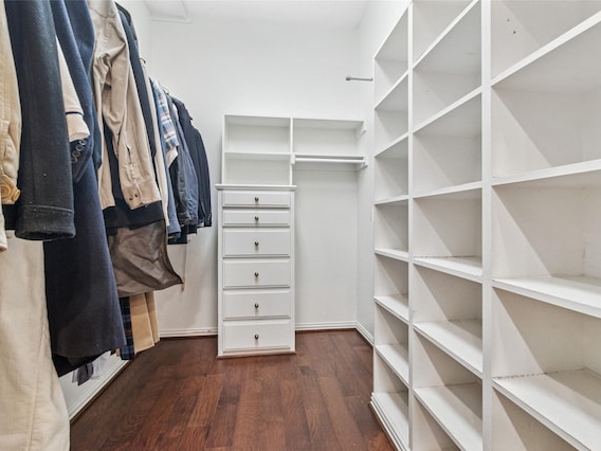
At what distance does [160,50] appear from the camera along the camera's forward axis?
8.07 feet

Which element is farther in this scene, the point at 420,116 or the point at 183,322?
the point at 183,322

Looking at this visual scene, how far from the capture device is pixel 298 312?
100 inches

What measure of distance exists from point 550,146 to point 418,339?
2.56 feet

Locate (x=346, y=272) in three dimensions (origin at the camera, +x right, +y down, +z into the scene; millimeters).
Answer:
(431, 433, 2602)

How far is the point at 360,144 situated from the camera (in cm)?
250

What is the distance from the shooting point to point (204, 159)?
2177 mm

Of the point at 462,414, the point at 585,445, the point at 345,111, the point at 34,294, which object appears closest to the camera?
the point at 585,445

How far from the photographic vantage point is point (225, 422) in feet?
4.60

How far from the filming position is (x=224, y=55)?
8.21 ft

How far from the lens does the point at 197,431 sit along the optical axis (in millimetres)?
1358

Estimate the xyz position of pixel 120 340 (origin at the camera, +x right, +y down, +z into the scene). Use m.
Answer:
(-0.42, 0.27, 0.69)

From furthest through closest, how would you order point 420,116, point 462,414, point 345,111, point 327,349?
point 345,111, point 327,349, point 420,116, point 462,414

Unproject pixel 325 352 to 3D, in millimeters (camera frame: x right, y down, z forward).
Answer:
(194, 953, 2139)

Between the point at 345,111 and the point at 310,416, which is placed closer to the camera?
the point at 310,416

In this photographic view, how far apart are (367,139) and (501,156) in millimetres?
1704

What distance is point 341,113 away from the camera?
102 inches

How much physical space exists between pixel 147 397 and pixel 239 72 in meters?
2.49

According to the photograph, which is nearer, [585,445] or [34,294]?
[585,445]

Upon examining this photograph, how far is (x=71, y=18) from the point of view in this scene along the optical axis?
745 mm

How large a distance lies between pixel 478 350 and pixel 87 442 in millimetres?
1697

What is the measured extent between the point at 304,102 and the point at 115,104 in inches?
74.5

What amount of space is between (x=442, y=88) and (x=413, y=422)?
134 centimetres
